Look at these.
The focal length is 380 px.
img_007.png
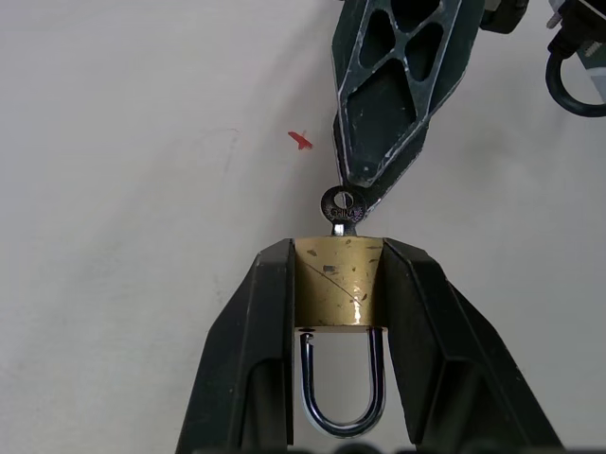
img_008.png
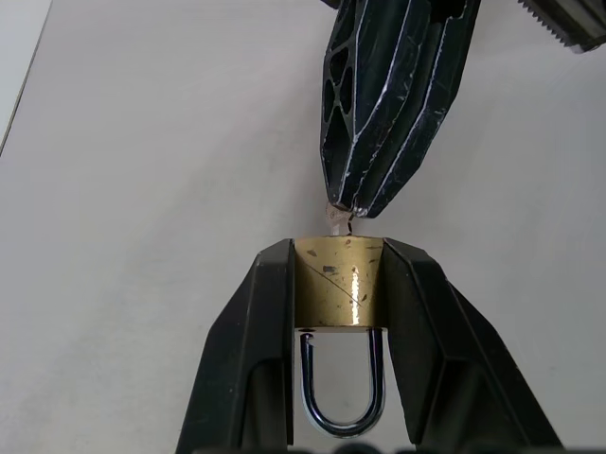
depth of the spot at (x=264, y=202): 0.20 m
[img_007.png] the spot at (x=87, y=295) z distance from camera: 0.17 m
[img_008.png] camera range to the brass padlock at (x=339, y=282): 0.09 m
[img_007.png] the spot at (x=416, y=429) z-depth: 0.07 m
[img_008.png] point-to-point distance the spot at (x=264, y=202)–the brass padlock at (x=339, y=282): 0.12 m
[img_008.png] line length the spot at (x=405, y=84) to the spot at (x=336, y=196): 0.03 m
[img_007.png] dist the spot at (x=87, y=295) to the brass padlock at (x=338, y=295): 0.13 m
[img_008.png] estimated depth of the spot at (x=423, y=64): 0.09 m
